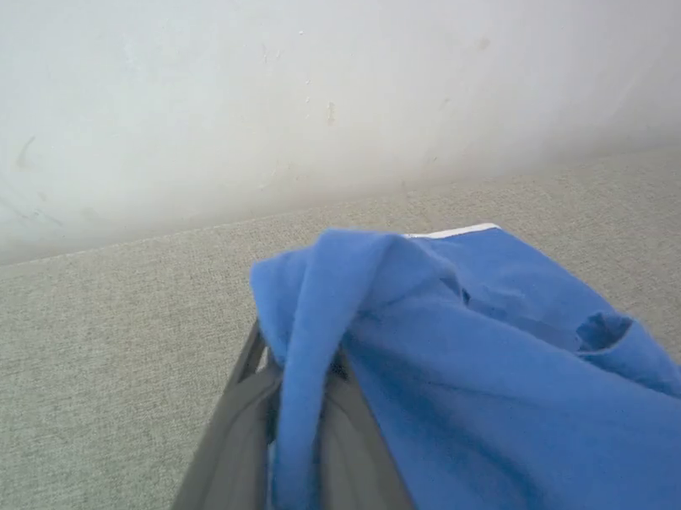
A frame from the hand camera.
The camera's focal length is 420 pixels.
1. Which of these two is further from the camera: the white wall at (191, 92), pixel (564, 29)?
pixel (564, 29)
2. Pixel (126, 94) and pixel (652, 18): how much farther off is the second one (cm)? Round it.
9 cm
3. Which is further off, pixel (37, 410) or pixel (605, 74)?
pixel (605, 74)
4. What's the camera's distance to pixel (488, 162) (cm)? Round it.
44 cm
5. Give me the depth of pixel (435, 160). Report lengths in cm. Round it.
41 cm
